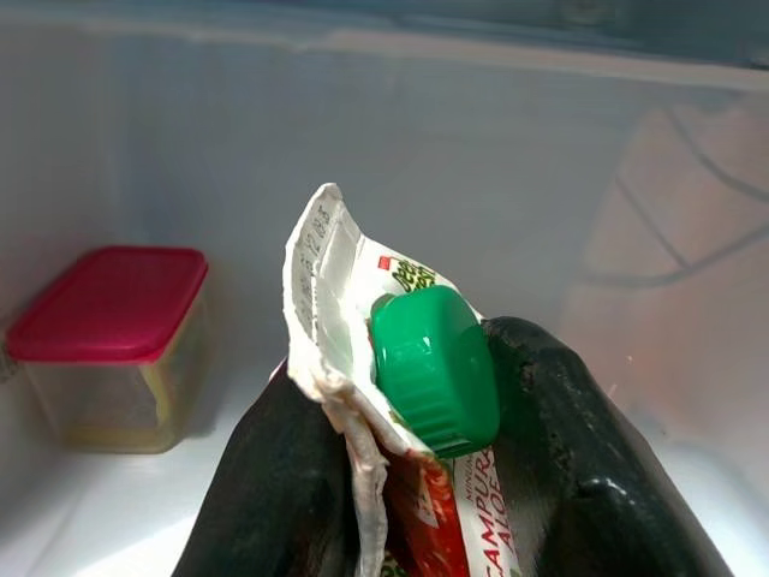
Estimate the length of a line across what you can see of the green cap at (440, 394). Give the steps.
Physical size ≈ 2.6 cm
Opposite edges: (411, 293), (458, 455)
Size in the image = √((458 - 411)² + (455 - 293)²) = 169 px
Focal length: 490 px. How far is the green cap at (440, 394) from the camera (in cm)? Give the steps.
Distance = focal length · physical size / size in the image = 490 · 2.6 / 169 = 7.5 cm
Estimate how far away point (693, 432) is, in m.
0.25
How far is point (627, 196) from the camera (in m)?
0.26
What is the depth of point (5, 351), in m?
0.18
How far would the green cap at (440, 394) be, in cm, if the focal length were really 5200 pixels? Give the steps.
Distance = focal length · physical size / size in the image = 5200 · 2.6 / 169 = 80.0 cm
